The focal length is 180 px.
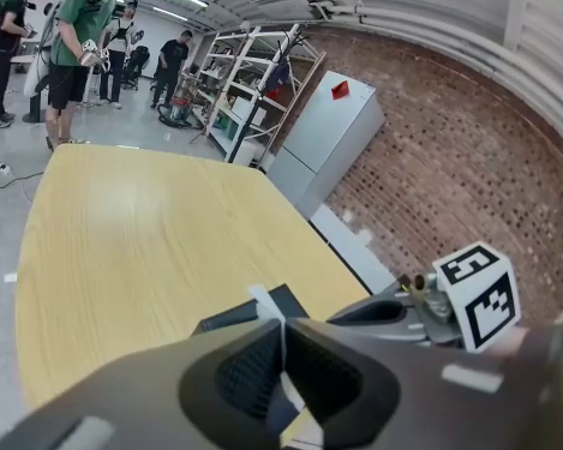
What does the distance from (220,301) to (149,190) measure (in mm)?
246

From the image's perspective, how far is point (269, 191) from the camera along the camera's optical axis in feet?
1.876

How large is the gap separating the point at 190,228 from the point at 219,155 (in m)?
2.510

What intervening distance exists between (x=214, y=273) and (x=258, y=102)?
1802 millimetres

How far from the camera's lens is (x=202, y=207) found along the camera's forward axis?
0.343 metres

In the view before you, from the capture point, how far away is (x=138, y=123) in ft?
6.602

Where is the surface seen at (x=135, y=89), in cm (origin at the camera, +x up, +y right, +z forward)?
(337.4, -357.1, 308.7)

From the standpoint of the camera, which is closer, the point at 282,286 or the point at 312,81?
the point at 282,286

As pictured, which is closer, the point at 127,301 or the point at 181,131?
the point at 127,301

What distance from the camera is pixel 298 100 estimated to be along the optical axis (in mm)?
2308

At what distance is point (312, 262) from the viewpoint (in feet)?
1.358

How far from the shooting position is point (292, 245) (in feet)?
1.376

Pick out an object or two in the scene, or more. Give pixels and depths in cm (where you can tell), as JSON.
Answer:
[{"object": "tissue", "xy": [267, 304]}, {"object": "box", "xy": [239, 315], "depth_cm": 15.1}]

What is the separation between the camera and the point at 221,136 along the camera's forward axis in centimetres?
263.8

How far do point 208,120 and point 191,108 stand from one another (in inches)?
28.62

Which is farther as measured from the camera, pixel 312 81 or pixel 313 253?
pixel 312 81

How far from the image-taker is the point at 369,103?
1.222 meters

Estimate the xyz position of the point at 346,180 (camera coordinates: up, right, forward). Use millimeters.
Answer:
(499, 725, 1942)
